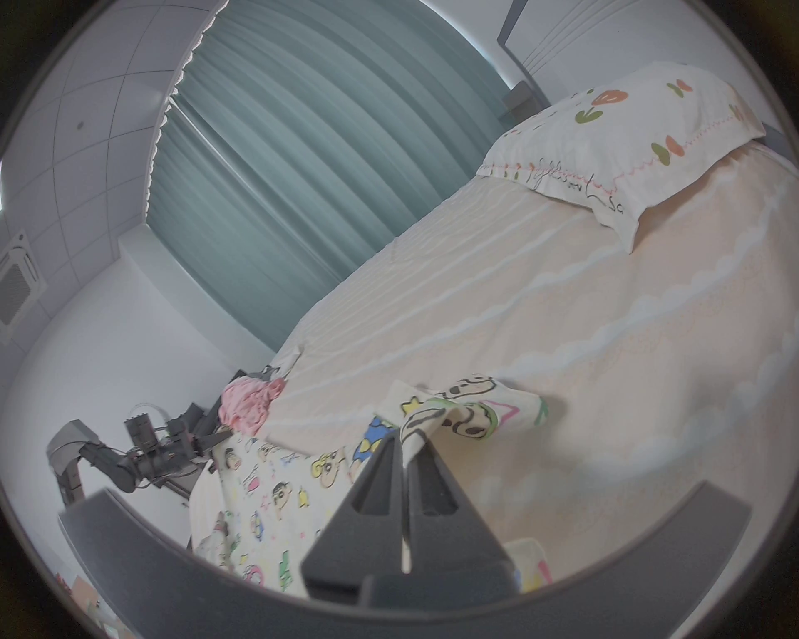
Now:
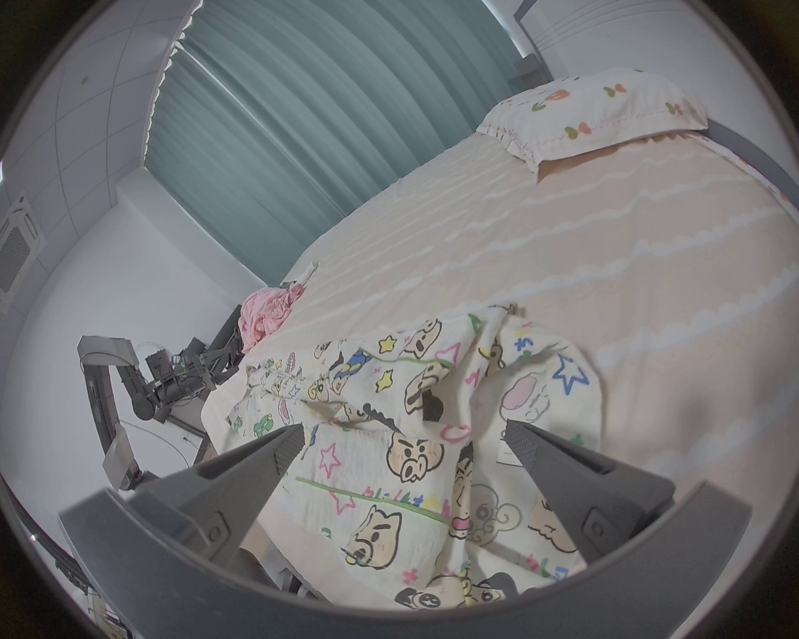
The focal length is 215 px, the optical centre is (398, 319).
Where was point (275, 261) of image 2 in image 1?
[278, 325]
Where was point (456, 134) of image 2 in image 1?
[453, 183]
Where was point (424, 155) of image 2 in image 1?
[421, 210]
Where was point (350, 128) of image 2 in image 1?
[341, 187]
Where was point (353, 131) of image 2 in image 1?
[345, 190]
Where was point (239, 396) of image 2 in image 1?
[211, 516]
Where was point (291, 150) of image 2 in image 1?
[284, 213]
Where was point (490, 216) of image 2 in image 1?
[561, 339]
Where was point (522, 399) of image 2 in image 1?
out of view
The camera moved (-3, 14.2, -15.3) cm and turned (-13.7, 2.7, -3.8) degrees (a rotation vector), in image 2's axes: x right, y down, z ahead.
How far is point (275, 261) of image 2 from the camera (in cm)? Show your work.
Same point in image 1: (278, 325)
Lens distortion: too large to triangulate
Depth: about 217.0 cm
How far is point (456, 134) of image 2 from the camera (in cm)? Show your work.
Same point in image 1: (453, 183)
Lens distortion: too large to triangulate
Depth: about 106.5 cm
